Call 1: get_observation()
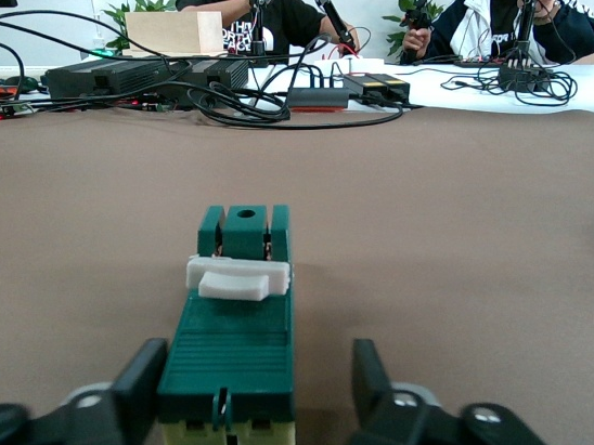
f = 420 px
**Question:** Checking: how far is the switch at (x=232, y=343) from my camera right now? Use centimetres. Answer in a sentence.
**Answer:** The distance from the camera to the switch at (x=232, y=343) is 14.7 cm.

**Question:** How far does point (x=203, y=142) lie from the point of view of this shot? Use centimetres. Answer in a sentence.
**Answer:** Along the camera's viewing axis, point (x=203, y=142) is 47.5 cm out.

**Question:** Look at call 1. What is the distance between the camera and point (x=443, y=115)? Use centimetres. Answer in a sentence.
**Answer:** The camera is separated from point (x=443, y=115) by 58.8 cm.

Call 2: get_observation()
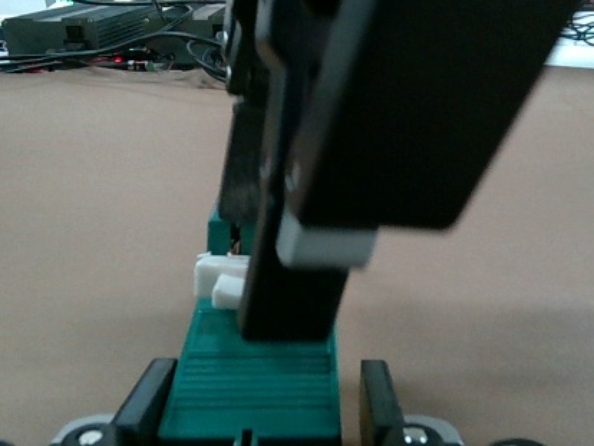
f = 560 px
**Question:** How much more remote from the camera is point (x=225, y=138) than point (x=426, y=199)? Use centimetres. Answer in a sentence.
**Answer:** Depth-wise, point (x=225, y=138) exceeds point (x=426, y=199) by 30.9 cm.

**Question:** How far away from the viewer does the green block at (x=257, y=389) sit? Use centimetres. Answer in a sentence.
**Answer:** Relative to the camera, the green block at (x=257, y=389) sits at a depth of 14.0 cm.

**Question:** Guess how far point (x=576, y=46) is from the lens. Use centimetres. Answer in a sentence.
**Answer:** Seen from the camera, point (x=576, y=46) lies at a depth of 75.4 cm.

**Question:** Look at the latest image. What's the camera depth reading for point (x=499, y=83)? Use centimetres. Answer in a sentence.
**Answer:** The camera is separated from point (x=499, y=83) by 8.6 cm.

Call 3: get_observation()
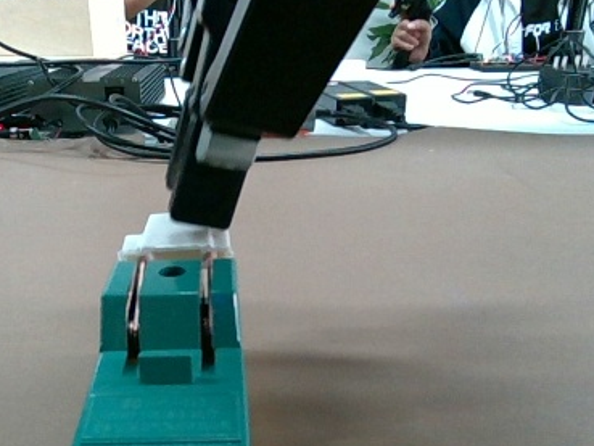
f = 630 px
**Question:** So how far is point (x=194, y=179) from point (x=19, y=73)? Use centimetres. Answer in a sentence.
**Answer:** The Euclidean distance from point (x=194, y=179) to point (x=19, y=73) measures 64.4 cm.

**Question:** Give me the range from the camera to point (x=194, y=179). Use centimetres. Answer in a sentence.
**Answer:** In this image, the depth of point (x=194, y=179) is roughly 20.7 cm.

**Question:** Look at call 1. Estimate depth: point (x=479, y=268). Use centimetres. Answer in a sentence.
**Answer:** From where the picture was taken, point (x=479, y=268) is about 24.2 cm away.

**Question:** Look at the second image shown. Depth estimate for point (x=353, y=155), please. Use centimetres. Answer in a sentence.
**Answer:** Point (x=353, y=155) appears at a camera distance of 9.4 cm.

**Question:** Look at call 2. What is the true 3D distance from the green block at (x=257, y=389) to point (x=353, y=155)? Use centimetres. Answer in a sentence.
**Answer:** The real-world distance between the green block at (x=257, y=389) and point (x=353, y=155) is approximately 7.3 cm.

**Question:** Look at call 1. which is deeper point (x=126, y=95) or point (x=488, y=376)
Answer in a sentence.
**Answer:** Out of point (x=126, y=95) and point (x=488, y=376), the one further from the camera is point (x=126, y=95).

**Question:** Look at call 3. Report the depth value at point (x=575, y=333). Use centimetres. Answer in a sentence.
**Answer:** Measured from the camera, point (x=575, y=333) is 26.3 cm away.

